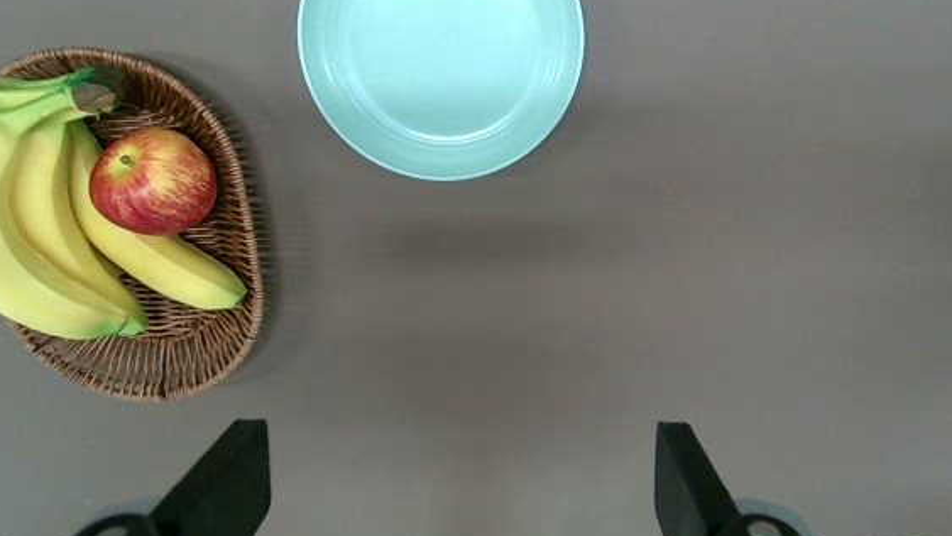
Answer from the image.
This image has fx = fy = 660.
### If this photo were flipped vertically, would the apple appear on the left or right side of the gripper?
left

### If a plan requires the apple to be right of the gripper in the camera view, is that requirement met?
no

